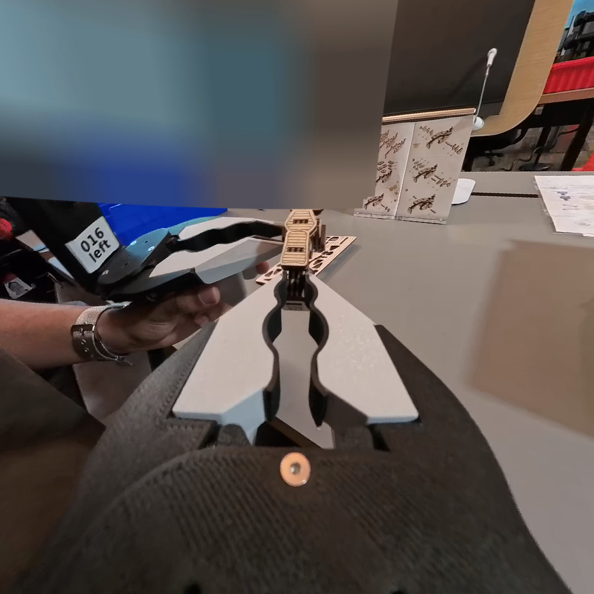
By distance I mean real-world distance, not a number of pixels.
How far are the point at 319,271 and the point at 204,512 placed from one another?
32.5 centimetres

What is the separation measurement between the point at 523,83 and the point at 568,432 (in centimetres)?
47.6

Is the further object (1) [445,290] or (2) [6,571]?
(1) [445,290]

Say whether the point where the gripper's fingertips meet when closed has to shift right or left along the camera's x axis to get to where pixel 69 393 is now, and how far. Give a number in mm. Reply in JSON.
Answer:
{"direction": "left", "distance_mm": 896}

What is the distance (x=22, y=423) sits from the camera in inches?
7.17

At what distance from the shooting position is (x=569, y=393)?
19.4cm

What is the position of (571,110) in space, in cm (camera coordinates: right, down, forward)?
(137.0, -93.1, 124.5)

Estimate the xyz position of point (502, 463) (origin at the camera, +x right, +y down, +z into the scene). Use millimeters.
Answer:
(137, 111, 166)

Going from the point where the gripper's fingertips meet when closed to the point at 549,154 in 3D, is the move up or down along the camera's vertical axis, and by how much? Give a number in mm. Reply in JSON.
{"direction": "up", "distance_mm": 1483}

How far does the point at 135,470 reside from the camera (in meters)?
0.053

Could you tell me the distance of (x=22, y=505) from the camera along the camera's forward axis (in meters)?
0.144

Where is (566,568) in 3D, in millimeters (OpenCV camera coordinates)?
(139, 140, 128)

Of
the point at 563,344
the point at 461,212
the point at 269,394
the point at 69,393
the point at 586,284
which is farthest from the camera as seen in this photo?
the point at 69,393

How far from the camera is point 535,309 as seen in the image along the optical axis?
0.262 metres

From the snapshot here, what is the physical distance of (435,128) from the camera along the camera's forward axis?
1.389 feet

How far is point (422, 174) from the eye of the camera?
447 millimetres

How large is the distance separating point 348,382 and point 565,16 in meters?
0.593

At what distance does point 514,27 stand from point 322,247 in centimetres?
50.5

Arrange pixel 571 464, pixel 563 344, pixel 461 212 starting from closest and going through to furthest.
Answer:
1. pixel 571 464
2. pixel 563 344
3. pixel 461 212

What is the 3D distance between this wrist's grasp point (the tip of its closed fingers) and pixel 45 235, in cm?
18.1

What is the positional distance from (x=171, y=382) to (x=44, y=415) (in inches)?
8.83

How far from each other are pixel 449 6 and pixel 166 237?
57.2cm

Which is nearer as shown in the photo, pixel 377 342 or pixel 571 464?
pixel 377 342

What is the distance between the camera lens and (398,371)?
2.97 inches

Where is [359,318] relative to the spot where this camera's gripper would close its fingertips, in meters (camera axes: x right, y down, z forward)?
(0.025, 0.023, -0.055)

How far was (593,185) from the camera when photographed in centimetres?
46.8

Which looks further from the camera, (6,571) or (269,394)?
(6,571)
